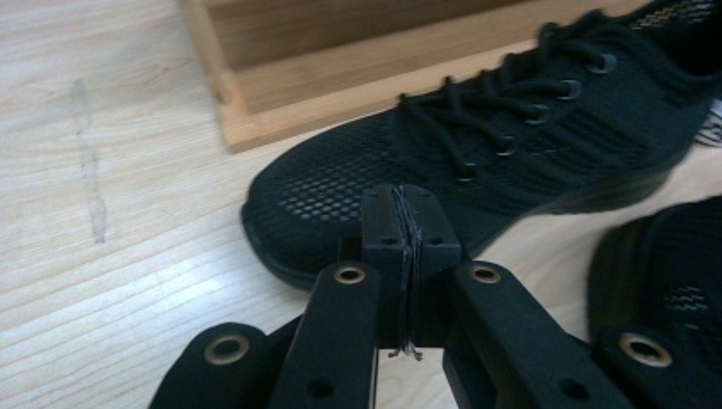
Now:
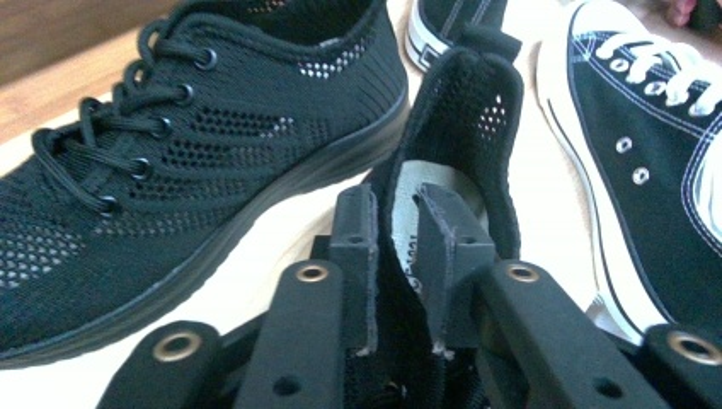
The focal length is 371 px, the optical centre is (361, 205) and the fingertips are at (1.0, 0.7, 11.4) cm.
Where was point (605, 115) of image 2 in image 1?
out of view
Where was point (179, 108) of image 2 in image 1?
[558, 102]
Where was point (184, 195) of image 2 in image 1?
[521, 182]
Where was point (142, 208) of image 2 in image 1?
[488, 183]
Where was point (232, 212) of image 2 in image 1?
[526, 210]
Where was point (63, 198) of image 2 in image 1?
[432, 154]
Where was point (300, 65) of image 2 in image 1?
[669, 91]
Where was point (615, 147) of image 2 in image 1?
out of view
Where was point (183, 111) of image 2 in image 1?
[560, 106]
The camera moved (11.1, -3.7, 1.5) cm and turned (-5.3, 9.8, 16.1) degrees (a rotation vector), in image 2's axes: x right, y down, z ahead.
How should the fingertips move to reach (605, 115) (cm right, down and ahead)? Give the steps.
Same point in image 1: out of view, so can't triangulate
Estimated depth ~ 22.4 cm
Right of the camera ~ 14.9 cm
Down from the camera ~ -5.5 cm
From the fingertips = (right, down, depth) - fingertips = (14.9, -5.5, 22.4) - (1.0, 0.7, 11.4) = (13.9, -6.2, 11.0) cm
Between the fingers? no
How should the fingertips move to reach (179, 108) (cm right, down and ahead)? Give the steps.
Same point in image 1: (558, 102)
Lens distortion: small
With the camera's turn undone = (558, 102) rotated by (5.3, -9.8, -16.1) degrees = (450, 31)
Disparity in x = 450 - 179 = 271 px
Pixels from centre = 450 - 361 = 89 px
Depth = (focal length * move right - pixels from centre * move ahead) / disparity = (371 * 11.1 - 89 * 1.5) / 271 = (4118.1 - 133.5) / 271 = 3984.6 / 271 = 14.7 cm
Right of the camera = (x - centre x) * depth / focal length = (179 - 361) * 14.7 / 371 = -7.2 cm
Down from the camera = (y - centre y) * depth / focal length = (108 - 205) * 14.7 / 371 = -3.8 cm
From the fingertips = (right, down, depth) - fingertips = (-7.2, -3.8, 14.7) - (1.0, 0.7, 11.4) = (-8.2, -4.5, 3.3) cm
Between the fingers? no
